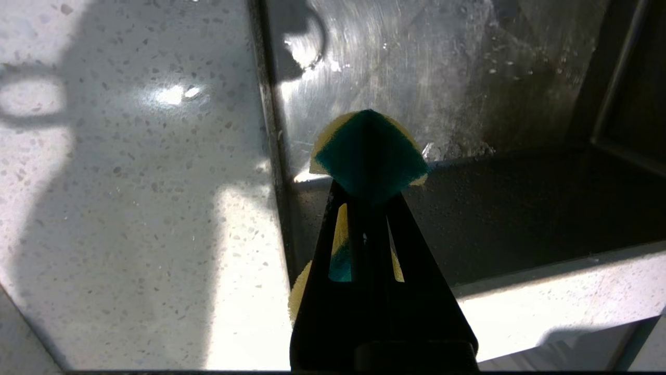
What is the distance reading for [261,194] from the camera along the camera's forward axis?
196mm

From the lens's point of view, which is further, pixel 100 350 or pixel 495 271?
pixel 495 271

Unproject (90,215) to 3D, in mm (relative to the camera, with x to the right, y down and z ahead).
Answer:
(-129, 12, 180)

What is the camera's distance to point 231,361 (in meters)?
0.255

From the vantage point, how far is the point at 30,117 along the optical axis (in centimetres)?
15.3

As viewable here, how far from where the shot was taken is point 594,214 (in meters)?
0.372

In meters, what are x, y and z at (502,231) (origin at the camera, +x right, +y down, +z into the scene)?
(0.181, 0.041, 0.357)

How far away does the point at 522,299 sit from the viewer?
0.996ft

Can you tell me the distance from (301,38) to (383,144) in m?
0.303

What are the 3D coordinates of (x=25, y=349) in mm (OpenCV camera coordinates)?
(-179, 91, 198)

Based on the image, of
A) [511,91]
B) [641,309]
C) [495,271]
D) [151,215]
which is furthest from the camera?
[511,91]

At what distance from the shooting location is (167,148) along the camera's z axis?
172mm

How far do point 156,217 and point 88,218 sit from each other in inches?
1.33

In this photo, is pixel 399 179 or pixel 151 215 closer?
pixel 399 179

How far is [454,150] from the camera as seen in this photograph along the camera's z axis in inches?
18.29

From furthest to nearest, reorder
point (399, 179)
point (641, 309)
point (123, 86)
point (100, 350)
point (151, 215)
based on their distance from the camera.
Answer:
point (641, 309) → point (100, 350) → point (151, 215) → point (123, 86) → point (399, 179)

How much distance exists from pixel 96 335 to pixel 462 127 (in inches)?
17.37

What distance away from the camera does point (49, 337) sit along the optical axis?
211 millimetres

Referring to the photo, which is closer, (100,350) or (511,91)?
(100,350)

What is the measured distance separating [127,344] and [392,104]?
356 millimetres

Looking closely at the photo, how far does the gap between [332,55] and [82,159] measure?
0.282 m

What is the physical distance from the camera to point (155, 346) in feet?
0.765

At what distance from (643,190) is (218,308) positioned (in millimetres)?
489
